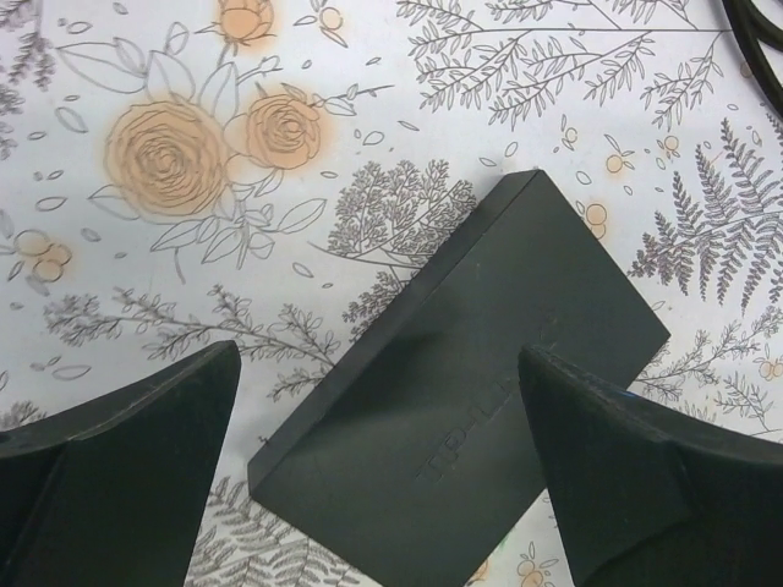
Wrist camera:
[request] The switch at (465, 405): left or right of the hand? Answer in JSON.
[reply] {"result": "right"}
